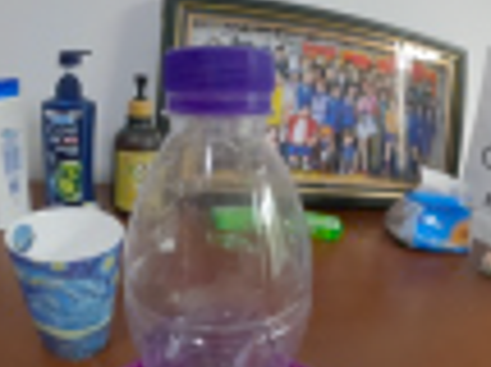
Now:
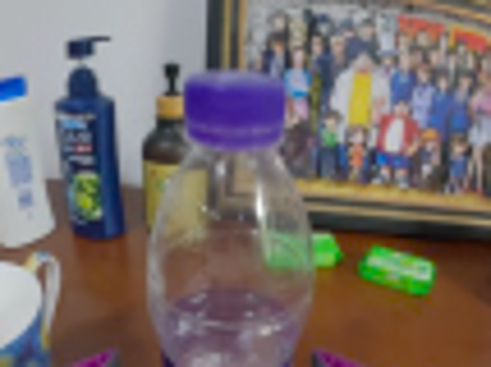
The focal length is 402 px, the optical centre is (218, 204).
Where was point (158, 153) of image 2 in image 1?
[130, 145]
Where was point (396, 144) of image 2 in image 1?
[301, 138]
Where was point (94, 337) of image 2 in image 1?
hidden
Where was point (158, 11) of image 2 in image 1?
[112, 34]
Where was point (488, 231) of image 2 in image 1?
[373, 201]
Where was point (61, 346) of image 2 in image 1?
hidden
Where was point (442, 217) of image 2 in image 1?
[338, 191]
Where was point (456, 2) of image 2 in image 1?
[347, 32]
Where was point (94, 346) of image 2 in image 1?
hidden
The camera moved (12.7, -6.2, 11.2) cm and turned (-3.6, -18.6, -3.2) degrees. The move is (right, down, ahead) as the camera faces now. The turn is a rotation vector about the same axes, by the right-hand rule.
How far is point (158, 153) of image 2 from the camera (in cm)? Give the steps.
In image 1: (130, 145)
Lens distortion: small
Without the rotation = (130, 145) rotated by (3.6, 18.6, 3.2) degrees = (266, 119)
Shift in x = 266 - 158 = 108 px
Pixels from centre = 266 - 218 = 48 px
Depth = (focal length × move right - pixels from centre × move ahead) / shift = (402 × 12.7 - 48 × 11.2) / 108 = (5105.4 - 537.6) / 108 = 4567.8 / 108 = 42.3 cm
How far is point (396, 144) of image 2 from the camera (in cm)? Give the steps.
In image 1: (301, 138)
Lens distortion: too large to triangulate
Depth ≈ 46.6 cm
